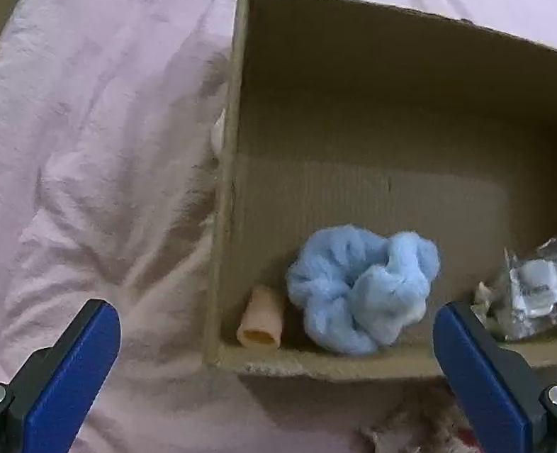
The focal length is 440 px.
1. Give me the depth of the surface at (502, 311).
26.5 centimeters.
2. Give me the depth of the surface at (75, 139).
30.9 centimeters.
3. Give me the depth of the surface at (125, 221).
29.2 centimeters.
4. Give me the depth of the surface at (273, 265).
27.7 centimeters.
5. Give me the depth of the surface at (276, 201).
28.6 centimeters.
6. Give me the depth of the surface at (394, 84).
28.1 centimeters.
